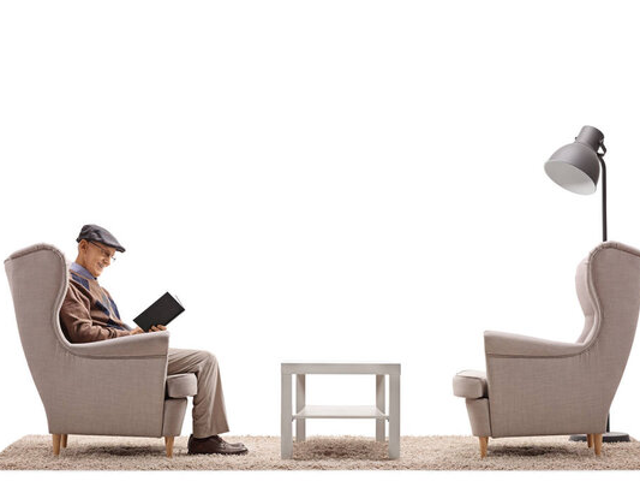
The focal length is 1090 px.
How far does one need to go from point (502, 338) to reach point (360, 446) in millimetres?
1075

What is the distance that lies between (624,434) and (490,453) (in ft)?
3.29

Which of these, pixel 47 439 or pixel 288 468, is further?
pixel 47 439

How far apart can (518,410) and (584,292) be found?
92 centimetres

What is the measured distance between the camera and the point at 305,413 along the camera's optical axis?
593 centimetres

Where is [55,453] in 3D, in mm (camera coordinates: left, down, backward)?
(1421, 1146, -5888)

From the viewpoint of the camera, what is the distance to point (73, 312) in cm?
593

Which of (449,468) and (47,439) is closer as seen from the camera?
(449,468)

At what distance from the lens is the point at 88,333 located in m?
5.90

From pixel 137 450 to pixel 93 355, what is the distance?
690mm

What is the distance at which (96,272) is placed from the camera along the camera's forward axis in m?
6.21

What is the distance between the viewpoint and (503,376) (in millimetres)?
5791

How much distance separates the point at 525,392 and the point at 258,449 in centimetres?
154

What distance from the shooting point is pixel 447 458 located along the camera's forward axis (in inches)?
226

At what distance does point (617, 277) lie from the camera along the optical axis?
5.90 m

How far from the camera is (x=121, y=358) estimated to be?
228 inches

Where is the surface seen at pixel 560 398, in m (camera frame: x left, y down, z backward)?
(-1.28, 0.84, -5.81)

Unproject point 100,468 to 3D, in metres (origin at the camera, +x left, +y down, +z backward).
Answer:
(1.11, 1.15, -5.52)

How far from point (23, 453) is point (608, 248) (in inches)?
132

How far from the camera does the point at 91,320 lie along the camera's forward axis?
6.02 m
